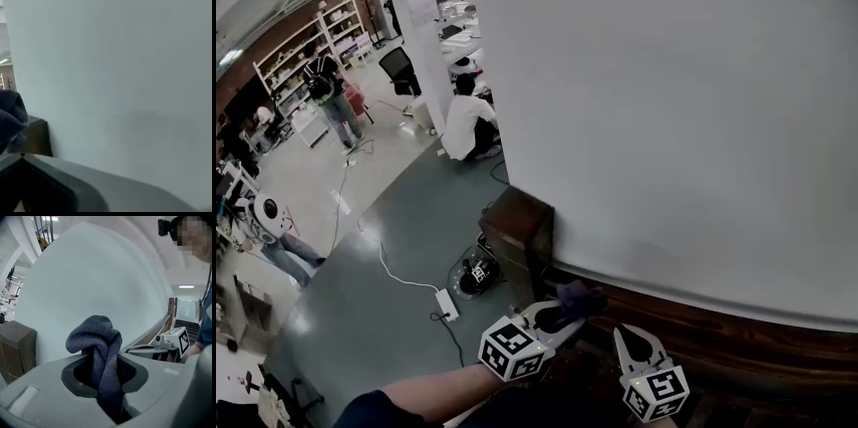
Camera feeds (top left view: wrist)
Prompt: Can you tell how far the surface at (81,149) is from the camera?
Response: Approx. 37.7 centimetres.

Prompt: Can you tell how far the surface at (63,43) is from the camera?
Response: Approx. 30.5 centimetres.

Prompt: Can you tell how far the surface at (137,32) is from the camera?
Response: Approx. 23.0 centimetres.

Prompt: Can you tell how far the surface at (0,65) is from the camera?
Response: Approx. 271.0 centimetres.

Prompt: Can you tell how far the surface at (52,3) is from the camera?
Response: Approx. 28.0 centimetres.

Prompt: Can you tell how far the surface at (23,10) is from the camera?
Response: Approx. 33.2 centimetres.

